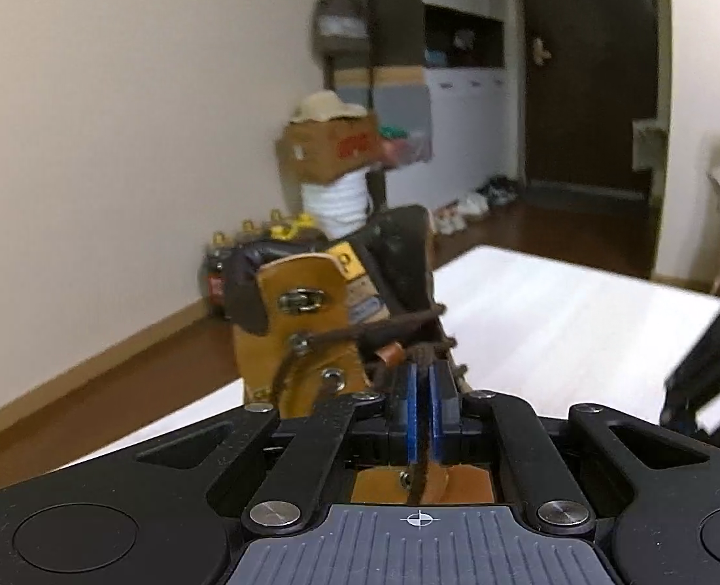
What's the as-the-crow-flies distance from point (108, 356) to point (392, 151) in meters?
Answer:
Point (392, 151) lies at a distance from point (108, 356) of about 1.59 m.
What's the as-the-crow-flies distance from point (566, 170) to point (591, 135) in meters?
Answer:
Point (591, 135) lies at a distance from point (566, 170) of about 0.34 m.
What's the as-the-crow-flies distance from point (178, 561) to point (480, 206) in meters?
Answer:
Point (480, 206) lies at a distance from point (178, 561) of about 2.99 m.
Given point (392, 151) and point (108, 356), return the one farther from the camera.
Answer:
Depth comparison of point (392, 151) and point (108, 356): the farther is point (392, 151).
